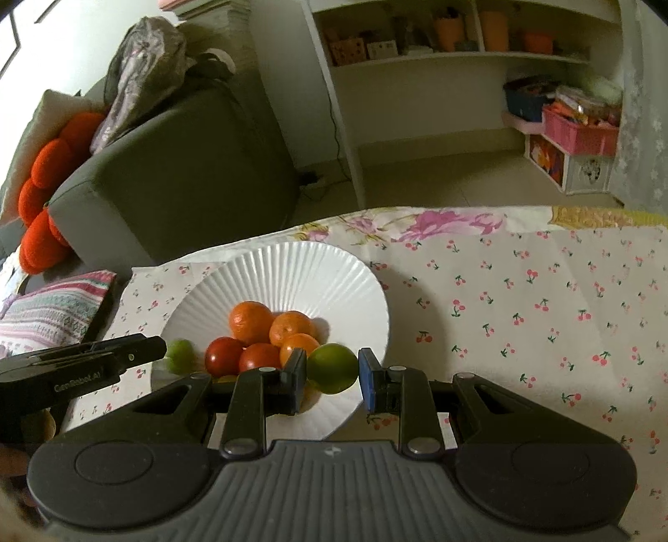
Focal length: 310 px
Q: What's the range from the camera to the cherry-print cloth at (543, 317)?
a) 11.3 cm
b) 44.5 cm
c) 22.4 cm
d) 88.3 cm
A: c)
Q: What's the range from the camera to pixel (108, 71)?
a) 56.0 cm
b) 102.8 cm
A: a)
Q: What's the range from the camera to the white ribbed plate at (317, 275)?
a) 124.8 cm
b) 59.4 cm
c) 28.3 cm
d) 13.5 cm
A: c)
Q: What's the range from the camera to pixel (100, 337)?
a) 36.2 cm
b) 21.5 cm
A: a)
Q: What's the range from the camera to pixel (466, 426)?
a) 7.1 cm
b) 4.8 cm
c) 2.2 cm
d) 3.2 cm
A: a)
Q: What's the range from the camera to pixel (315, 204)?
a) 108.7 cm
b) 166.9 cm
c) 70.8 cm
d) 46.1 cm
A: a)
